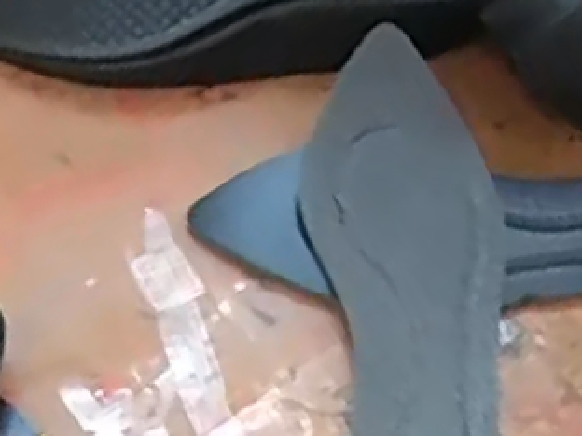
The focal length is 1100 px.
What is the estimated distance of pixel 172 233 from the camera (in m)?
0.46

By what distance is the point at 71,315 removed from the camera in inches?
16.95

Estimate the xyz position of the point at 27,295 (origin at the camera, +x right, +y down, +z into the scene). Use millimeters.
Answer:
(-105, 31, 433)

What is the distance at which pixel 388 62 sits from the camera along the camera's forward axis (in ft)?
1.55

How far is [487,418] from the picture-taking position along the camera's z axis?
40.6cm

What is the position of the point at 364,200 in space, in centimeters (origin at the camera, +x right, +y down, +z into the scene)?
(3.0, -0.7, 45.3)

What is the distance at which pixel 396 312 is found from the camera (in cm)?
43.0

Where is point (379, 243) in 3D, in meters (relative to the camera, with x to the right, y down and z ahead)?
(0.035, 0.010, 0.444)

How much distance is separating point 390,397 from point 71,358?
122mm

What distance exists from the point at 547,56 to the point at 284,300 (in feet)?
0.49

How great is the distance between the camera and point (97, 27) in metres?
0.49

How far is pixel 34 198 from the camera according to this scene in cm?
46.2

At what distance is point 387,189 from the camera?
17.89 inches

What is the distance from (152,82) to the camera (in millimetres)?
503

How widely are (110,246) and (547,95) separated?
7.72 inches
